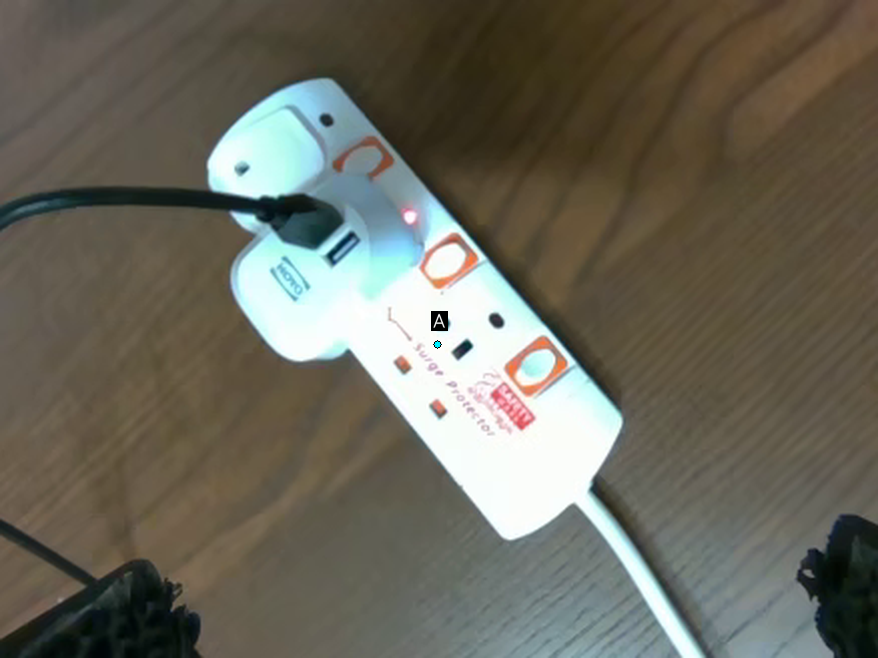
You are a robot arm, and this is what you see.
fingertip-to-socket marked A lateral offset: Left by 1.4cm.
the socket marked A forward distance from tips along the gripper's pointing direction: 16.6cm.
